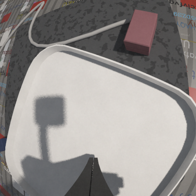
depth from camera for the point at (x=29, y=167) about 20.0 cm
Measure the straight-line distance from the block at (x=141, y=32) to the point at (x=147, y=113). about 9.5 cm
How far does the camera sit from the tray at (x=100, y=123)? about 16.4 cm
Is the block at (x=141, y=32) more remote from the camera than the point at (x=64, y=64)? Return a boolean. false
